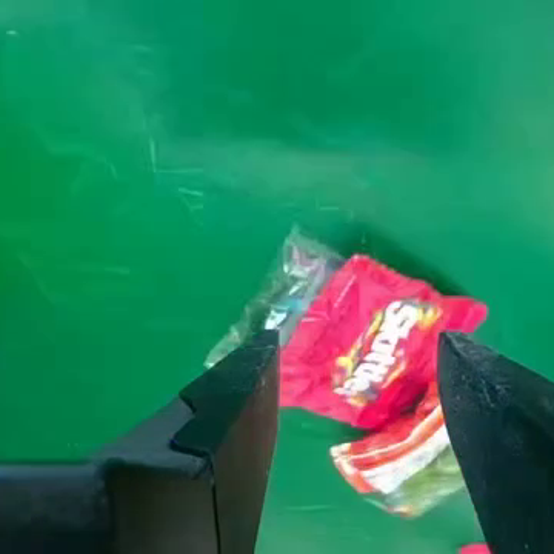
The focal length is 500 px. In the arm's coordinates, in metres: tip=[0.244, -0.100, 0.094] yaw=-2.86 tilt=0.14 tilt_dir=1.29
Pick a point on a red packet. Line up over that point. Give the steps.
Red packet: at (371, 353)
Going straight down, the gripper lands at: (369, 205)
Gap right in the image ≈ 0.003 m
Gap up in the image ≈ -0.062 m
Image right, in the arm's axes = (cos(yaw), sin(yaw)) = (cos(-2.86), sin(-2.86)) = (-0.961, -0.278)
Image up, in the arm's axes = (-sin(yaw), cos(yaw)) = (0.278, -0.961)
Move = gap right × image right + gap up × image up = 0.003 × (-0.961, -0.278) + (-0.062) × (0.278, -0.961) = (-0.020, 0.059) m
New position = tip + move = (0.244, -0.100) + (-0.020, 0.059) = (0.224, -0.041) m
Length of the move = √((-0.020)² + 0.059²) = 0.062 m
Already lined up (within 0.02 m)? 0.062 ≥ 0.02, so no
